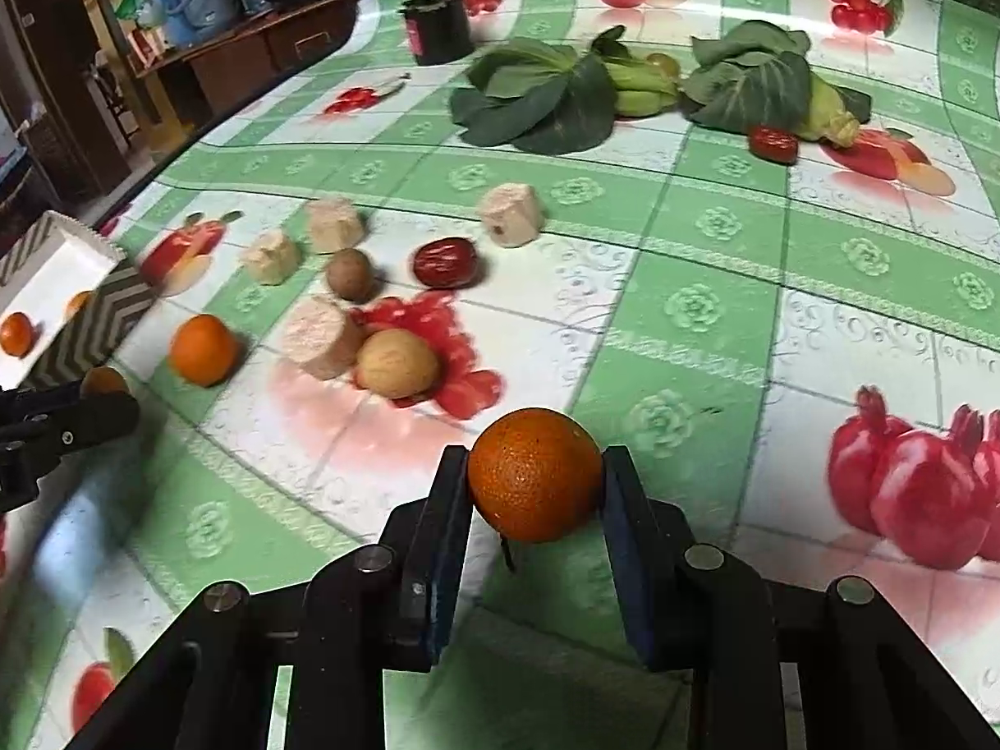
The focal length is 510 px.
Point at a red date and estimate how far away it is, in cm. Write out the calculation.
Pixel: (442, 264)
Edges: (410, 263), (478, 263)
Apparent span = 478 - 410 = 68 px
True span ≈ 2.6 cm
Depth = focal length * true span / apparent span = 510 * 2.6 / 68 = 19.5 cm
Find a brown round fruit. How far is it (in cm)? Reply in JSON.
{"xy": [533, 467], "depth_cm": 10.3}
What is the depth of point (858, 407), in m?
0.138
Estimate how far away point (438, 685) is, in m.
0.107
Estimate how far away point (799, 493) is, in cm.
12.6
